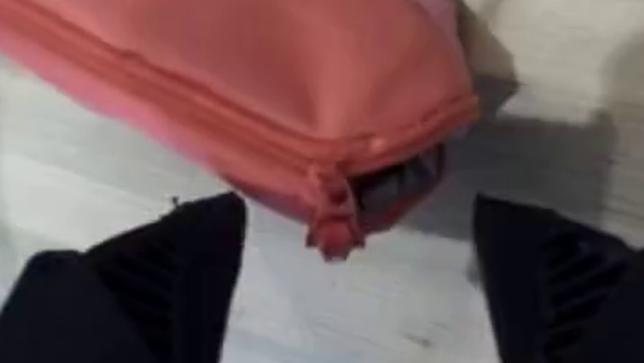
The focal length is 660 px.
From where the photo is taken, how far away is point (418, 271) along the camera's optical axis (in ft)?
0.90

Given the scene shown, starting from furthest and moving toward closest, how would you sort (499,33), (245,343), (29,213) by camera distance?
(29,213)
(245,343)
(499,33)

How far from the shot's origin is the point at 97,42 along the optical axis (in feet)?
0.63

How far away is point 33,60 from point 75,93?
16 mm

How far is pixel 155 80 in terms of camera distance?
7.44 inches

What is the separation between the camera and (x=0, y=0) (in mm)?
205

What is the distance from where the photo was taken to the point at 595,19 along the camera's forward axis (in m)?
0.21

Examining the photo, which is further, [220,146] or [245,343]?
[245,343]

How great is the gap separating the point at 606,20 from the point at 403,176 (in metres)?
0.08

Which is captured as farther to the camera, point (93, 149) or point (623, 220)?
point (93, 149)

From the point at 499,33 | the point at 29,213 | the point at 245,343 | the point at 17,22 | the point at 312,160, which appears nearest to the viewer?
the point at 312,160

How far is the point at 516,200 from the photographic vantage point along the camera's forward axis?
242 millimetres

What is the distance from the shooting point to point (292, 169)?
18.2 centimetres

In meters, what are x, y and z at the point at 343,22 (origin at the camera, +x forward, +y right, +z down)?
(0.194, 0.007, -0.047)

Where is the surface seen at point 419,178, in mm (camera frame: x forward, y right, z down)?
(207, 31, -1)

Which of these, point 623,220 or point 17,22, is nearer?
point 17,22

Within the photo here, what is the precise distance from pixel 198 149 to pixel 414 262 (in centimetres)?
11.8

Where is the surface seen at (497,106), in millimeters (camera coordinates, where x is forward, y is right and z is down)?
(234, 63, -27)

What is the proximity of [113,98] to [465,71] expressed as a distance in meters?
0.11

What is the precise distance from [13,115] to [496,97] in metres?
0.26

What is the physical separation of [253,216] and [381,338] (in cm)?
7.9

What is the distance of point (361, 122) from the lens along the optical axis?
181mm

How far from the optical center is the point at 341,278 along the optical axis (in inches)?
11.57
